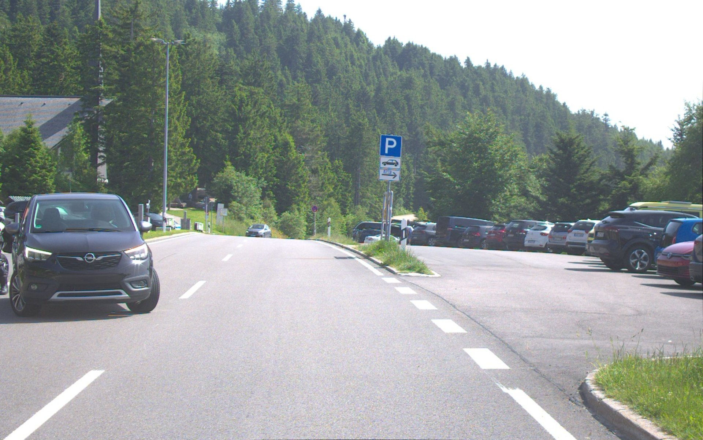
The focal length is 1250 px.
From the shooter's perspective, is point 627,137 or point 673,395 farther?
point 627,137

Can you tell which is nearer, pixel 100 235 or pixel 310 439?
pixel 310 439

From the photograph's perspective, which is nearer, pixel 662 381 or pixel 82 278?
pixel 662 381

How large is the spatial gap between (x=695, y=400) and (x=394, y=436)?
1.93 meters

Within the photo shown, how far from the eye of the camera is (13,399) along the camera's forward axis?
31.4ft

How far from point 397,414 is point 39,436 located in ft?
8.19

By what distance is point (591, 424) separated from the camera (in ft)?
28.2

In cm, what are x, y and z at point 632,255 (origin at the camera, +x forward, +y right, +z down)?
(3165, 715, 101)

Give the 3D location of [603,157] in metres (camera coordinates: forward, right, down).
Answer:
(77.95, 15.79, -3.56)

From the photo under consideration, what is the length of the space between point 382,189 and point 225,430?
2621 cm

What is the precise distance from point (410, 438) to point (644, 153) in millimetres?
71378

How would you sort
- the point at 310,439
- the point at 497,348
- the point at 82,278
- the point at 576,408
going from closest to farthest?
the point at 310,439
the point at 576,408
the point at 497,348
the point at 82,278

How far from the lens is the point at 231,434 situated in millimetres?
8172

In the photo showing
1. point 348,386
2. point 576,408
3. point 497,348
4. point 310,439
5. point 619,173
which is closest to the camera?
point 310,439

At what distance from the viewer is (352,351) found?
12.5 meters

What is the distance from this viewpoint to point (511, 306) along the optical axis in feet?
59.4

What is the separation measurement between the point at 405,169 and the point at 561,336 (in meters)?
20.5

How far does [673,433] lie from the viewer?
24.7 feet

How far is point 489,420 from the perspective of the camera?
8754mm

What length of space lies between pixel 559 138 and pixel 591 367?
6801 cm

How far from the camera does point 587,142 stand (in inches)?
3076

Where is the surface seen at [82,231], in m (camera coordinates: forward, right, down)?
(16.42, -3.49, 0.20)

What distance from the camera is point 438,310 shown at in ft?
56.4
